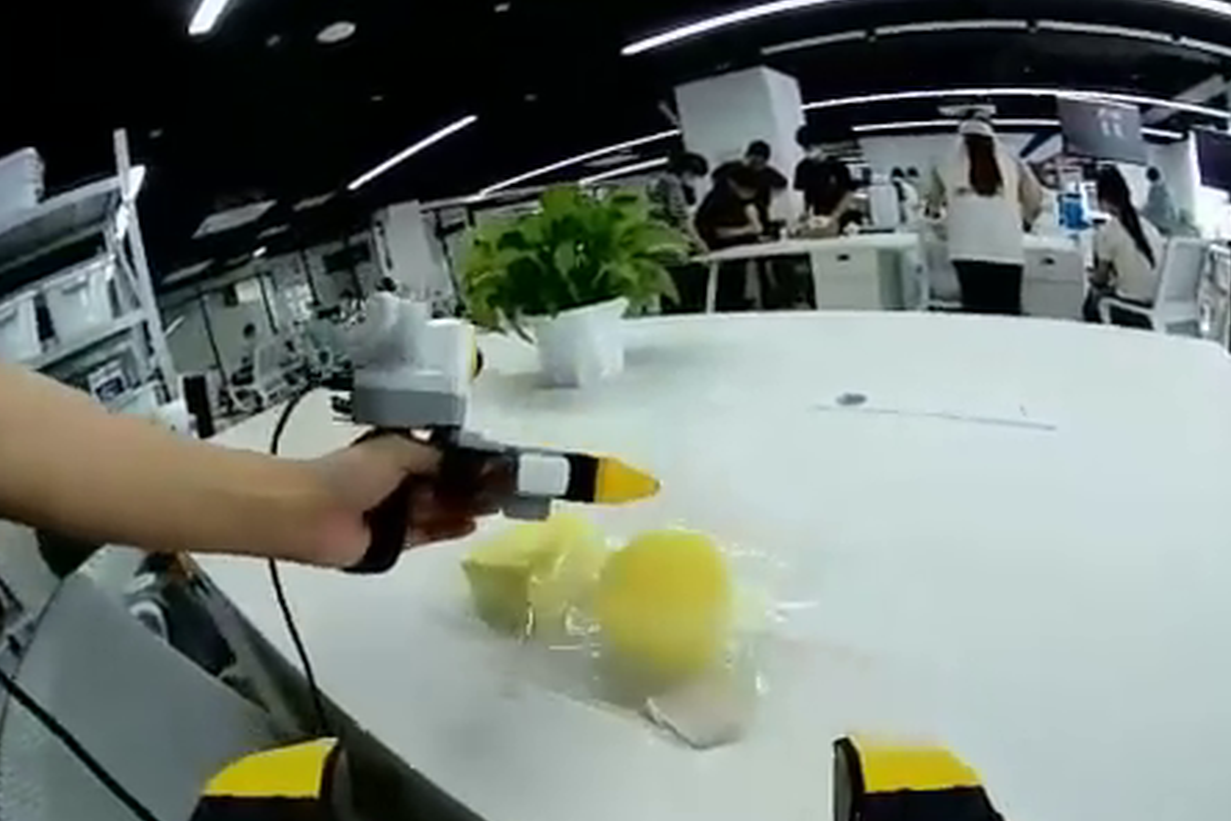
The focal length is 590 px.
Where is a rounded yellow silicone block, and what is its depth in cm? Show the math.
Location: (664, 606)
Endpoints: (650, 532), (683, 681)
Apparent size = √((683 − 650)² + (681 − 532)²) = 153 px
True size ≈ 8.5 cm
Distance = focal length × true size ÷ apparent size = 590 × 8.5 ÷ 153 = 32.8 cm
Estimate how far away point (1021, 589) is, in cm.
29.5
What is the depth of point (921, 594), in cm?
32.1
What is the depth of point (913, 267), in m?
2.793
